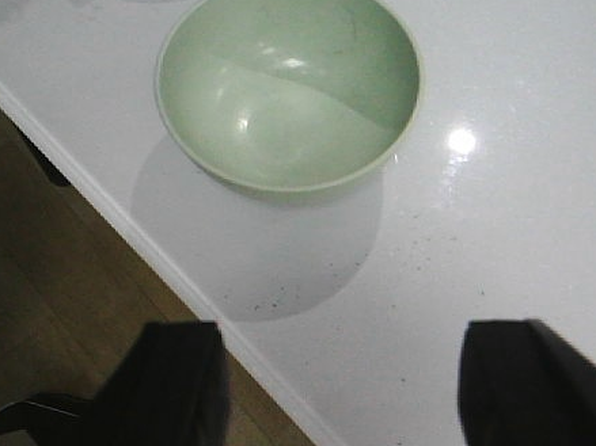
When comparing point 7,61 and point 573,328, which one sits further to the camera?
point 7,61

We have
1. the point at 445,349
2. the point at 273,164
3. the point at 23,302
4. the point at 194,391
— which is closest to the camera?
the point at 194,391

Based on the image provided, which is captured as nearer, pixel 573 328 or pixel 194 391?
pixel 194 391

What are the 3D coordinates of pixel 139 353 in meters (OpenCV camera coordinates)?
(-0.023, 0.019, 0.100)

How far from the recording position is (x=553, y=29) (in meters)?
0.418

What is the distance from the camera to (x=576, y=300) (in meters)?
0.344

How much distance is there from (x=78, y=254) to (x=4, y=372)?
0.230 meters

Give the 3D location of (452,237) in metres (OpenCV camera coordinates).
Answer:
(0.084, 0.008, 0.359)

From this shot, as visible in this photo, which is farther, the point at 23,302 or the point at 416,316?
the point at 23,302

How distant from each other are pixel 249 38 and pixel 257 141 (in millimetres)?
58

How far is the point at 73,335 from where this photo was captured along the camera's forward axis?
47.38 inches

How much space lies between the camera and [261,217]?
363 millimetres

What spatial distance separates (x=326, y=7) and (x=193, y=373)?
302mm

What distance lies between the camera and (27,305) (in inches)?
48.26

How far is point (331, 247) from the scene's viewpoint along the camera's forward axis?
1.169ft

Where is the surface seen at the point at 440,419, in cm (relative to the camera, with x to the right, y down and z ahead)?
(6.8, 9.3, 32.1)

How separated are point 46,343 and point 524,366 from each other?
1214 millimetres

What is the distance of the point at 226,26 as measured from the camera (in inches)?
14.03

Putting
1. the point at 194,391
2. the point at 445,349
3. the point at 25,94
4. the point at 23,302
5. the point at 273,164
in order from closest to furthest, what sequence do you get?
the point at 194,391 → the point at 445,349 → the point at 273,164 → the point at 25,94 → the point at 23,302

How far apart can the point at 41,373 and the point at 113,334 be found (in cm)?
13.0

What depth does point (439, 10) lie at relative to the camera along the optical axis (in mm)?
425

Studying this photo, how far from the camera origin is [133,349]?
0.330ft

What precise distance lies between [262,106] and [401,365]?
0.520 ft
